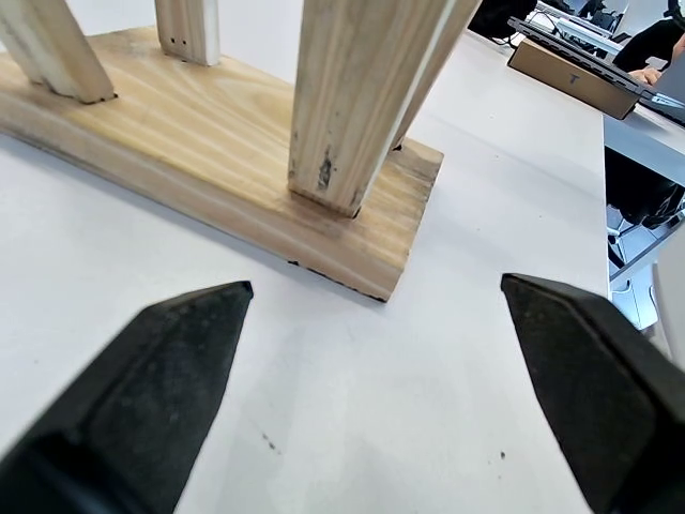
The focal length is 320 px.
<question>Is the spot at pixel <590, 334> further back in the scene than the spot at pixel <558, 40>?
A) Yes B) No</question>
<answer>B</answer>
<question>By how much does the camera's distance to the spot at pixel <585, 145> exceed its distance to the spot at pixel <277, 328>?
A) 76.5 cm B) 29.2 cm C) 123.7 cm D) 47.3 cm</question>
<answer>B</answer>
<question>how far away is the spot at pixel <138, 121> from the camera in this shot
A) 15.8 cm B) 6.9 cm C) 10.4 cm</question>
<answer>A</answer>
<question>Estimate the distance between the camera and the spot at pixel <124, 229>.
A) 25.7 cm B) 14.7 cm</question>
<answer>B</answer>
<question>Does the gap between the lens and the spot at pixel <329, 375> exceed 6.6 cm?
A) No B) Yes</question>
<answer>B</answer>
